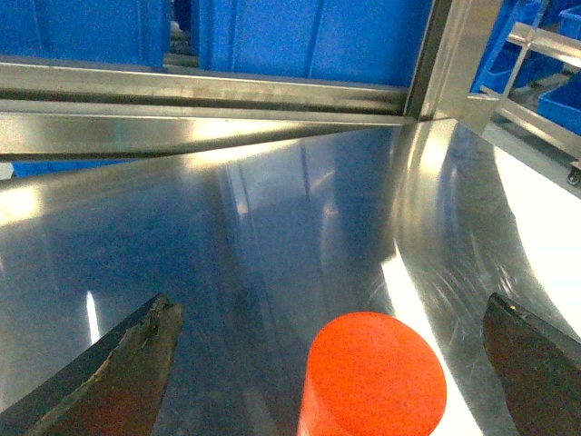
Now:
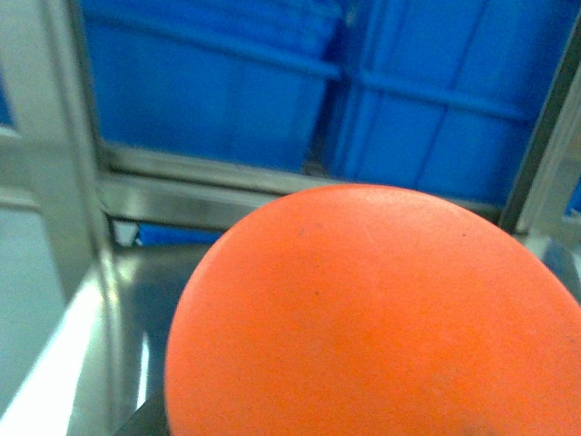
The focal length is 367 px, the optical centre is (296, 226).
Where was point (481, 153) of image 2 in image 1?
[378, 26]
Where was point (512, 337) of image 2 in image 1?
moved
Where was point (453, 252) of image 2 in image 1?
moved
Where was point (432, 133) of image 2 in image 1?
[316, 4]
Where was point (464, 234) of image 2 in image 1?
moved
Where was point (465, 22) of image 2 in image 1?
out of view
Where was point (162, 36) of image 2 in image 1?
out of view
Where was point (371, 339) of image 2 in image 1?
moved
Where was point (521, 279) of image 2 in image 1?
moved
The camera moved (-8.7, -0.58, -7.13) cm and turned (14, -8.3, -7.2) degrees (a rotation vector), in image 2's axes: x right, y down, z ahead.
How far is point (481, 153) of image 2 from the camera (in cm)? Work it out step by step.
In image 1: (378, 26)
Lens distortion: small
With the camera's turn undone = (378, 26) rotated by (-14, 8.3, 7.2) degrees = (444, 138)
Shift in x = 444 − 481 = -37 px
Pixels from centre = 444 − 296 = 148 px
Depth = (focal length × move right − pixels from centre × move ahead) ÷ shift = (367 × (-8.7) − 148 × (-7.13)) ÷ (-37) = (-3192.9 − (-1055.24)) ÷ (-37) = -2137.66 ÷ (-37) = 57.8 cm
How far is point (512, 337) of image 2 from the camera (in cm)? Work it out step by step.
In image 1: it moved, so can't triangulate
Estimated depth ≈ 7.1 cm
